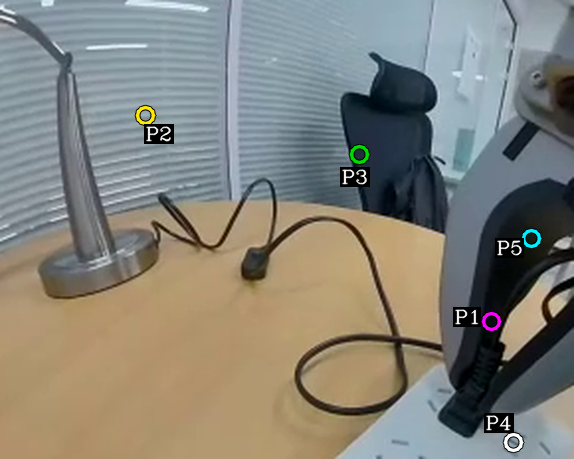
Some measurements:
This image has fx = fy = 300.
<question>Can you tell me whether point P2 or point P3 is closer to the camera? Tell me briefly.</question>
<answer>Point P2 is closest.</answer>
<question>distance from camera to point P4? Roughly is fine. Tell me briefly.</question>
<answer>Roughly 80mm.</answer>
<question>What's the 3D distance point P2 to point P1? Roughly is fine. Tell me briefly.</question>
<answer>They're about 814mm apart.</answer>
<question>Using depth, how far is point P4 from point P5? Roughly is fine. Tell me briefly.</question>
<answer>Somewhere around 93mm.</answer>
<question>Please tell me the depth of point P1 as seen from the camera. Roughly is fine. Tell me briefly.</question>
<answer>Point P1 sits about 98mm away.</answer>
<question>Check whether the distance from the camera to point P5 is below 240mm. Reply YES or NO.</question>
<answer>YES.</answer>
